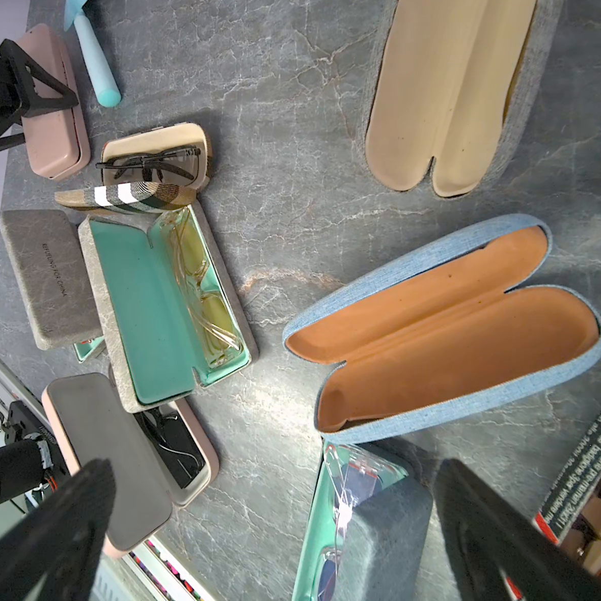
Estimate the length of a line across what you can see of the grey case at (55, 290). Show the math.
True span ≈ 15.7 cm
Opposite edges: (32, 210), (71, 344)
Span in the image = √((71 − 32)² + (344 − 210)²) = 140 px
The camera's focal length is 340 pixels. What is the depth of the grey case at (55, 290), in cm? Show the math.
Distance from the camera = focal length × true span ÷ span in the image = 340 × 15.7 ÷ 140 = 38.1 cm
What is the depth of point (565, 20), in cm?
19.5
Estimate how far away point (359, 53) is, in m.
0.252
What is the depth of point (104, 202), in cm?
28.9
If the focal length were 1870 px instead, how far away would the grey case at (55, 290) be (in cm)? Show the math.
Distance from the camera = focal length × true span ÷ span in the image = 1870 × 15.7 ÷ 140 = 209.7 cm
